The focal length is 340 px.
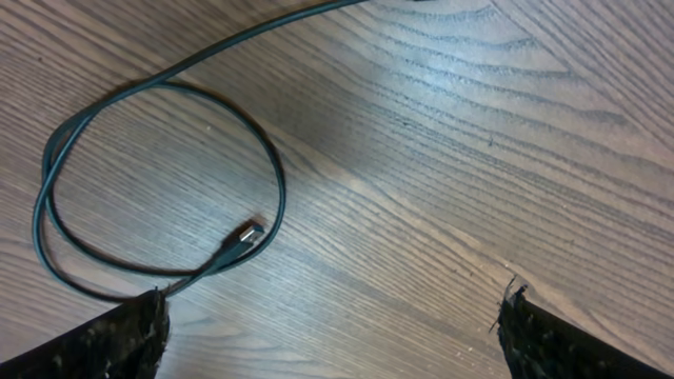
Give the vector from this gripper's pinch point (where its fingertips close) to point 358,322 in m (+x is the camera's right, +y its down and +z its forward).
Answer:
(0.017, 0.073, 0.179)

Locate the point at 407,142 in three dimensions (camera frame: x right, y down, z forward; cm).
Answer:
(4.3, -3.0, 21.6)

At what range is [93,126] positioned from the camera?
0.20 meters

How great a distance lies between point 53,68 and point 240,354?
24.0 cm

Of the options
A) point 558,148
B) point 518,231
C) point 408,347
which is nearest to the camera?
point 558,148

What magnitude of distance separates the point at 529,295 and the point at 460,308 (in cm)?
5.5

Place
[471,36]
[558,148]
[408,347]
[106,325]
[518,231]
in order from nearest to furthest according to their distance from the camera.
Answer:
[106,325]
[471,36]
[558,148]
[518,231]
[408,347]

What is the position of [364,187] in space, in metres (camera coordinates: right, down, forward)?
(0.017, -0.002, 0.227)

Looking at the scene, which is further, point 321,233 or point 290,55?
point 321,233

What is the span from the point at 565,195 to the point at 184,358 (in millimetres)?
321

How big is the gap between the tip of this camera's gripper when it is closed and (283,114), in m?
0.14

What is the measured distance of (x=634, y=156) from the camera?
0.22m

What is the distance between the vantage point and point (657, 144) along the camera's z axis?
0.22m

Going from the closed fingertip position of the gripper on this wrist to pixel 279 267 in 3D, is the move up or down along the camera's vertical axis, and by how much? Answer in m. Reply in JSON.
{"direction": "down", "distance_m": 0.023}

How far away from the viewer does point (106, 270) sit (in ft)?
0.81

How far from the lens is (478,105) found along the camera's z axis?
20.8 centimetres

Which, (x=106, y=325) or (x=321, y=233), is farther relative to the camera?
(x=321, y=233)

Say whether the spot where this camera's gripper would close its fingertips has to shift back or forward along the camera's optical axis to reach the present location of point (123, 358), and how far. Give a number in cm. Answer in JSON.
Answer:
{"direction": "back", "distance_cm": 1.8}

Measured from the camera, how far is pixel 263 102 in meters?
0.20

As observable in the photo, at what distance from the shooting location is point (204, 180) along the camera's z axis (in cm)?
22.1

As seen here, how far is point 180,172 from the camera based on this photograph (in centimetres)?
21.8

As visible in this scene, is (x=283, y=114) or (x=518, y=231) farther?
(x=518, y=231)

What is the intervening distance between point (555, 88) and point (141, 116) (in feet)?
0.82

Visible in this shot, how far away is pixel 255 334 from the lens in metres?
0.28

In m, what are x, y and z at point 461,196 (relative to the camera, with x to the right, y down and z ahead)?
(0.084, 0.004, 0.232)

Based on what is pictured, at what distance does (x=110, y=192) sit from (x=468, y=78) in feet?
0.78

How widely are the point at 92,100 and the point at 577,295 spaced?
37.0cm
